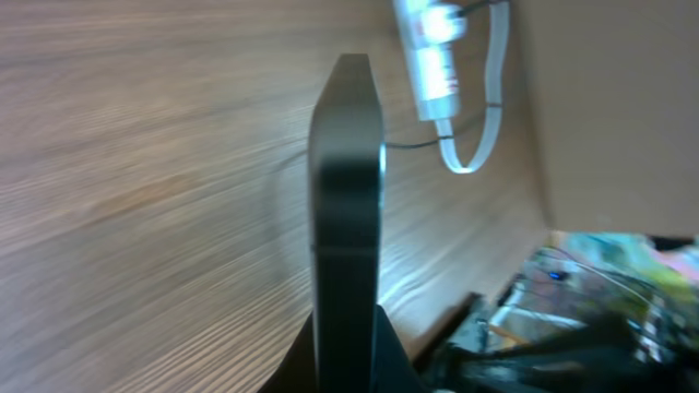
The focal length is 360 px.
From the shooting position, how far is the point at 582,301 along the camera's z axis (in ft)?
7.133

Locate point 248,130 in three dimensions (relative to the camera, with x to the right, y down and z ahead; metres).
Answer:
(-0.100, -0.066, 0.347)

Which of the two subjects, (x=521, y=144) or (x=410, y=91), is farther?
(x=521, y=144)

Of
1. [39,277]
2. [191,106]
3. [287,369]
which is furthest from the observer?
[191,106]

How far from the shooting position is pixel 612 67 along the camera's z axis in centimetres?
67.8

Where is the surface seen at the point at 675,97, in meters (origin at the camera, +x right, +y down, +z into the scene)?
(0.588, -0.180, 0.633)

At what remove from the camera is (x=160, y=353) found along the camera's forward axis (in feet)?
0.967

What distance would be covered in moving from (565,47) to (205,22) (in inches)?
28.10

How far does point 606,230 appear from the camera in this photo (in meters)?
0.795

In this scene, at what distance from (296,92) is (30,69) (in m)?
0.217

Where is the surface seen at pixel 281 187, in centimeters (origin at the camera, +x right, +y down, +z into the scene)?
(-7.2, -1.1, 37.1)

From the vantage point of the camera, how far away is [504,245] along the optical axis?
27.68 inches

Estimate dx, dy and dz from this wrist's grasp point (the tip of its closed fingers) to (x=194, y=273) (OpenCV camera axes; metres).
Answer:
(-0.137, 0.034, 0.219)

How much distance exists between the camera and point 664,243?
1.143 meters

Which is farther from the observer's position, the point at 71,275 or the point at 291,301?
the point at 291,301

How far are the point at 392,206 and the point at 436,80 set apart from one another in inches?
7.67

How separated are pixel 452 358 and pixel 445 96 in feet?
1.260

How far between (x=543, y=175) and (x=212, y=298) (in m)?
0.784

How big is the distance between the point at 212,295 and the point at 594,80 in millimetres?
796

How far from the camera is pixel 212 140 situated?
324mm

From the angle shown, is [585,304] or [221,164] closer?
[221,164]

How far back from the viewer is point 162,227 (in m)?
0.296

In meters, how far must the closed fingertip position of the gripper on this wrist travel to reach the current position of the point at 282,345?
0.311

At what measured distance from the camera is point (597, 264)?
213.4cm

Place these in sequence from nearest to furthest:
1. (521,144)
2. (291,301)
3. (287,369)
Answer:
(287,369) → (291,301) → (521,144)

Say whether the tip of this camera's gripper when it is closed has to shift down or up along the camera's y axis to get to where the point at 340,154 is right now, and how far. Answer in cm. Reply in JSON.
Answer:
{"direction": "up", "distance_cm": 4.0}

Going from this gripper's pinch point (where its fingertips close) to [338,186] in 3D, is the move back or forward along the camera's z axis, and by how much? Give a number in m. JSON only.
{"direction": "back", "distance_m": 0.045}
